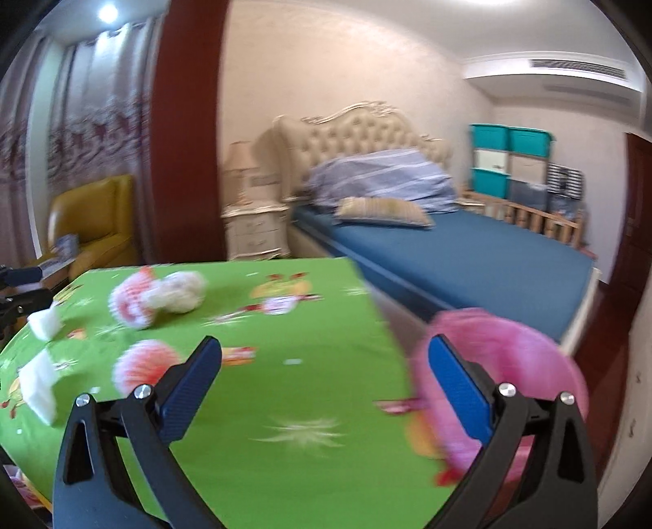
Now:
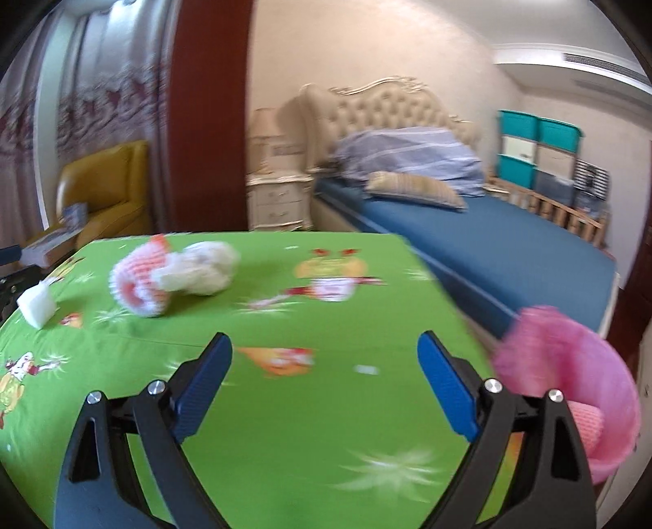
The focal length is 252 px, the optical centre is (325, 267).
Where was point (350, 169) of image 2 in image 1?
[322, 196]
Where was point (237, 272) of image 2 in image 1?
[206, 294]
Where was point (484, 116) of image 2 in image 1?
[456, 132]
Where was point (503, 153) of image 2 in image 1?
[477, 166]
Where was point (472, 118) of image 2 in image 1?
[443, 135]
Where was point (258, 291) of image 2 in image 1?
[222, 308]
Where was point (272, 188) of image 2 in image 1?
[249, 218]
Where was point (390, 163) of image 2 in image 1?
[360, 188]
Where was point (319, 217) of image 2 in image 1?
[295, 244]
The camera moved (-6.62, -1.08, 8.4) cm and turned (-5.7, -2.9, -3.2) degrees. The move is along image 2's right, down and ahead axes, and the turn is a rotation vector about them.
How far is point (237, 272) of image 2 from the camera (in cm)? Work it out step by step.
In image 1: (206, 294)
Lens distortion: too large to triangulate
Estimated depth ≈ 35.1 cm
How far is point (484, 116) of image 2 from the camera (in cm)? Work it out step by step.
In image 1: (456, 132)
Lens distortion: too large to triangulate
Estimated depth ≈ 226.0 cm
